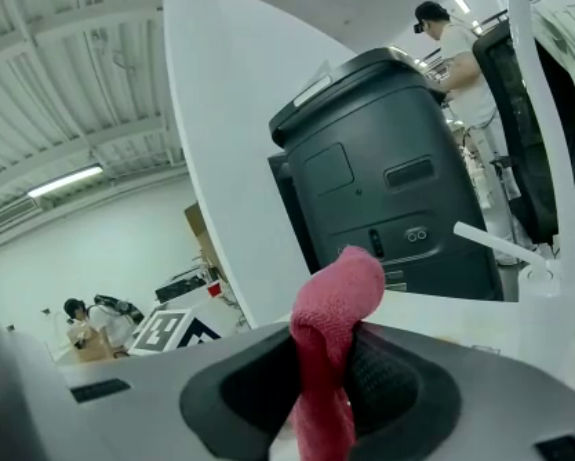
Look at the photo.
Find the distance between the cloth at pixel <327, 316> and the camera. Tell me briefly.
Its depth is about 9.1 centimetres.
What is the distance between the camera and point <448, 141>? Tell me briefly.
About 41.3 centimetres.
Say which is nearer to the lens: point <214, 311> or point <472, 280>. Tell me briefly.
Point <472, 280> is closer.
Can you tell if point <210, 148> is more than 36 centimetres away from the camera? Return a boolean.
True
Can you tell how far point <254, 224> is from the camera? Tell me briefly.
About 67.9 centimetres from the camera.
